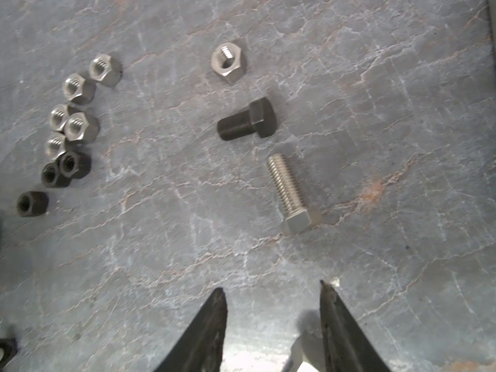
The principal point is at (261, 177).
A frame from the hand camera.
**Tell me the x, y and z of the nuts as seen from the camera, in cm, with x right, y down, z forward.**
(-17.8, -4.4, 20.0)

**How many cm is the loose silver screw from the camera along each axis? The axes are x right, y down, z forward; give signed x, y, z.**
(1.4, 1.2, 14.9)

